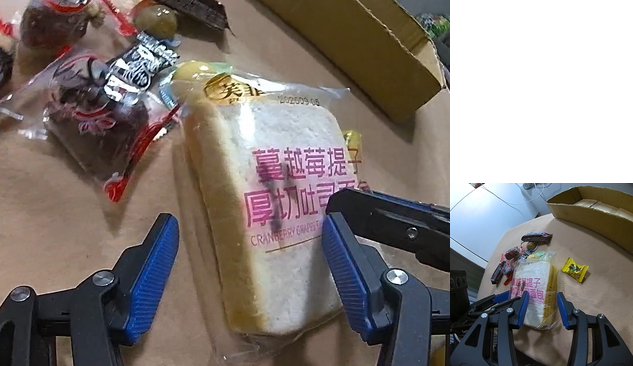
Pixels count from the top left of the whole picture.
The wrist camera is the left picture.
(1) what's the real distance the tan table cloth near (14,257) to the point at (2,110)
I need it in centimeters. Round it. Write numbers in words.
Solution: Six centimetres.
(2) the depth at the point at (283,178)? I need it in centimeters. Round it. Write numbers in words.
Solution: Twelve centimetres.
(3) How far away does the round olive sweet near (159,20) sit from the point where this was shot? I need it in centimeters. Round it. Write numbers in words.
Solution: Sixteen centimetres.
(4) Tell me how far into the scene the tan table cloth near (14,257) sits, measured from the camera. I need it in centimeters. Round it. Write numbers in words.
Solution: Nine centimetres.
(5) Which one is less deep in the scene, the point at (169,317) or the point at (427,289)?
Solution: The point at (427,289).
